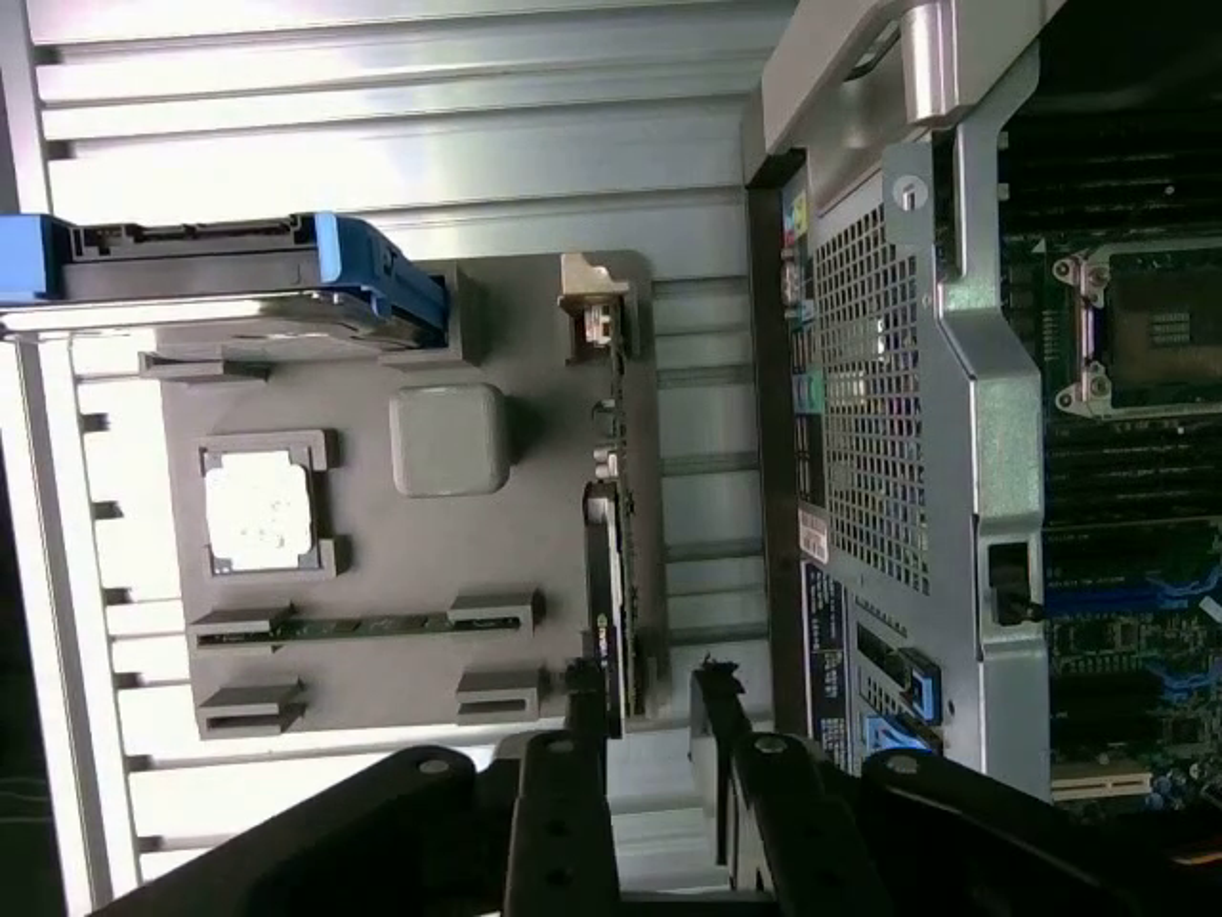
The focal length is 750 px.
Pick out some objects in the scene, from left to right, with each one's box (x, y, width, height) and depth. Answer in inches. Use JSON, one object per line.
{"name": "CPU processor", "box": [200, 432, 138, 145], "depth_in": 12.6}
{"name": "metal computer case", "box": [748, 50, 300, 745], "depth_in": 8.0}

